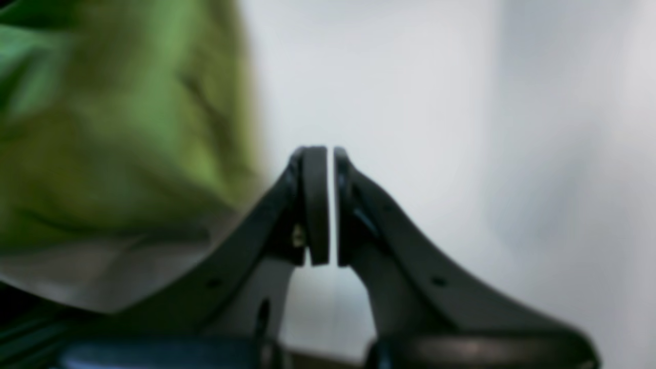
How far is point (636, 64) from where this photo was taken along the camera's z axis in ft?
0.668

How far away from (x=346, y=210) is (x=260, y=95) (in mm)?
133

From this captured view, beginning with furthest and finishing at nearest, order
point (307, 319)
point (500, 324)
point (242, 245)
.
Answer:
1. point (307, 319)
2. point (242, 245)
3. point (500, 324)

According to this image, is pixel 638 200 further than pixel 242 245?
Yes

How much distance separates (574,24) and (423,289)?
0.852ft

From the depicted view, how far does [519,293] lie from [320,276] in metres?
0.139

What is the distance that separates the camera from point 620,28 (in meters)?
0.204

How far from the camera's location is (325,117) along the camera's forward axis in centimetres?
19.4

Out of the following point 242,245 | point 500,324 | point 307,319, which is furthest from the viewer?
point 307,319

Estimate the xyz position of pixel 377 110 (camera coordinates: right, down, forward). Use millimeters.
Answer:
(34, -51, 195)

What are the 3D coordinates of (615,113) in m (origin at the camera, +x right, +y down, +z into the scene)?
(0.209, -0.052, 0.202)

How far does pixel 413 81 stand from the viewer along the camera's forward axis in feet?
0.646

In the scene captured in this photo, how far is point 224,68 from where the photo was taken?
0.191 m

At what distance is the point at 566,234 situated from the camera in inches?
7.73

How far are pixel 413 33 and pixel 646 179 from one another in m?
0.200

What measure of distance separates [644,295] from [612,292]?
0.026 m

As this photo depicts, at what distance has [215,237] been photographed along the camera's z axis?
17.7cm

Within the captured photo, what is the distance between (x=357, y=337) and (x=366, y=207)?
0.465ft

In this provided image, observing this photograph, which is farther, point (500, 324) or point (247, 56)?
point (247, 56)

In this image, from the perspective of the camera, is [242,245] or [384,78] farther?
[384,78]

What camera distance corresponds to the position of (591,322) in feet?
0.637

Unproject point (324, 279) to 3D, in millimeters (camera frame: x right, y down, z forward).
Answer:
(-3, 64, 189)

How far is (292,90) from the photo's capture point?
7.63 inches
